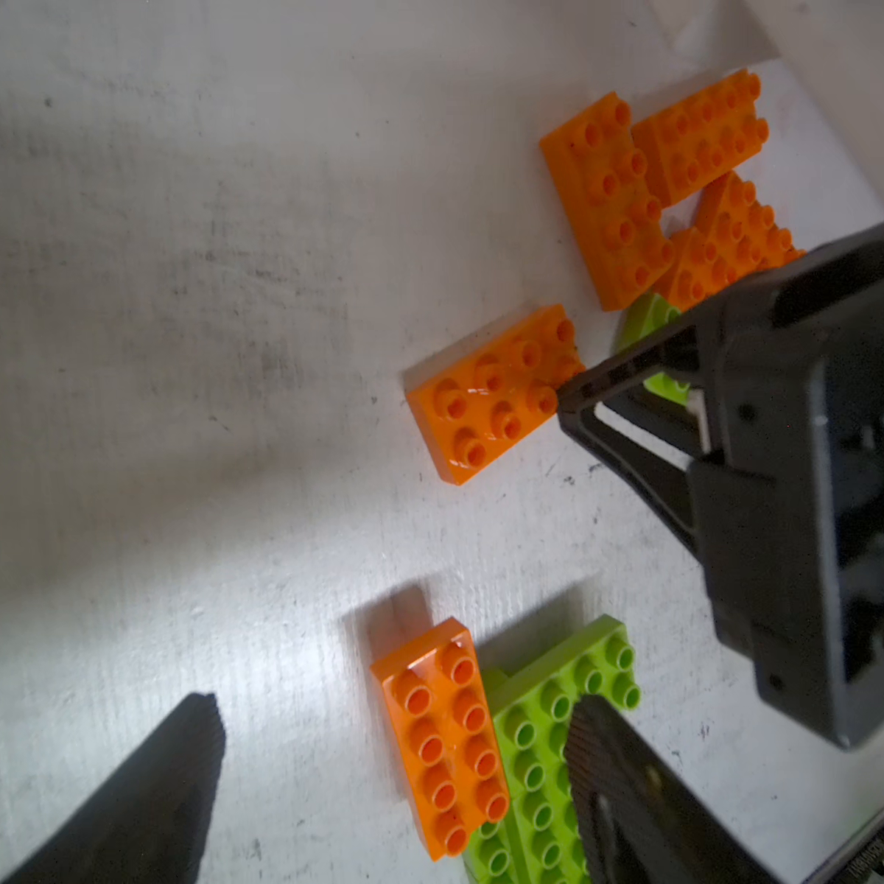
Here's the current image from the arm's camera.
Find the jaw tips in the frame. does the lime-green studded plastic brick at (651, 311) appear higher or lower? higher
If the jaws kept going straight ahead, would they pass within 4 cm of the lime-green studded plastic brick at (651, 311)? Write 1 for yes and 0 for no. 0
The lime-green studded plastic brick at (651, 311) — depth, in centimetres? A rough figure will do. 19 cm
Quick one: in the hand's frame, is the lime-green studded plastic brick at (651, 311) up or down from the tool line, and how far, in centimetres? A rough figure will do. up 4 cm
